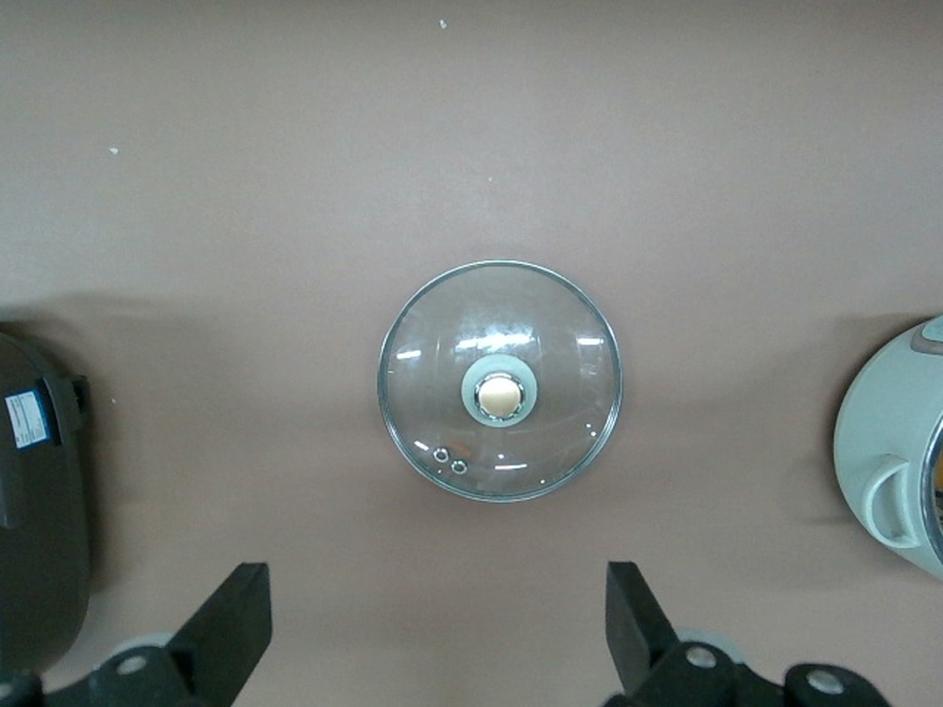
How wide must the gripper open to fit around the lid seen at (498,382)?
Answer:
Around 239 millimetres
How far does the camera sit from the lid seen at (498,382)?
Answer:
Around 547 millimetres
